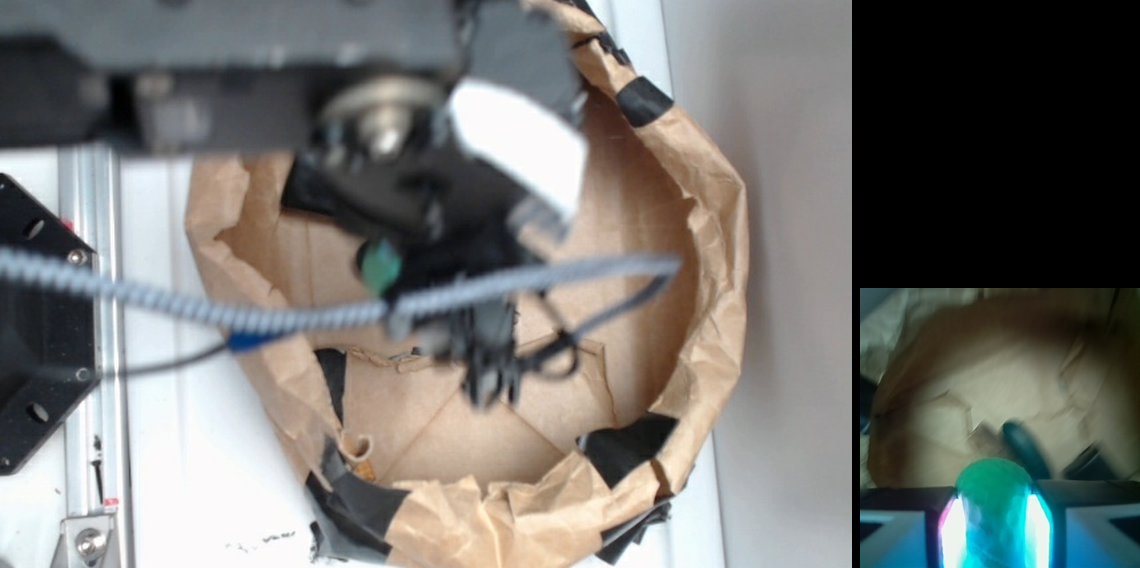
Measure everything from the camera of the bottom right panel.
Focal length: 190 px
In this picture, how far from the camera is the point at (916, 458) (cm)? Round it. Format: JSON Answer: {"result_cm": 19}
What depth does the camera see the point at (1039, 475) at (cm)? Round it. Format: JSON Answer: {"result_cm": 18}
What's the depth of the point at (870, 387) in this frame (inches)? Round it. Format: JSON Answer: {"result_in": 4}
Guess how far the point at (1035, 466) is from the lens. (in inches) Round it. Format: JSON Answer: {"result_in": 7}
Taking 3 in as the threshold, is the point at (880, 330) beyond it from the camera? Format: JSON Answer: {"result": true}
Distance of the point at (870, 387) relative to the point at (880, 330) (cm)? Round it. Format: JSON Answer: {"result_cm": 4}
